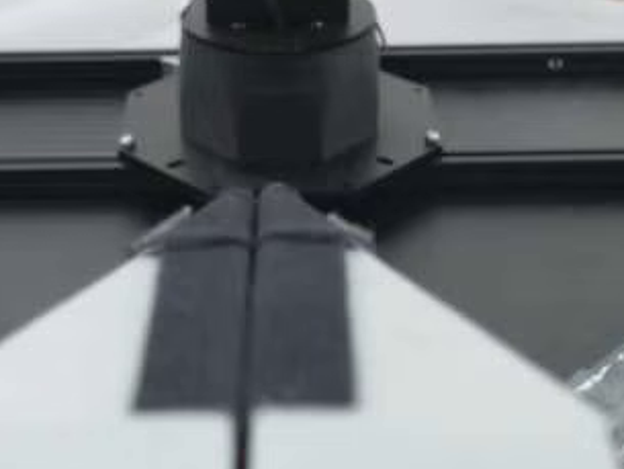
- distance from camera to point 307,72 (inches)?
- 31.0 inches.
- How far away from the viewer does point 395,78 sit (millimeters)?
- 927 millimeters.
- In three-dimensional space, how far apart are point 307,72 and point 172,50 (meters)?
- 0.261 meters.
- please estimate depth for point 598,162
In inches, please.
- 33.0 inches.
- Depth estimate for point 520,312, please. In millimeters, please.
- 709 millimeters.
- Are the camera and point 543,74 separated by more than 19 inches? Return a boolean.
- True
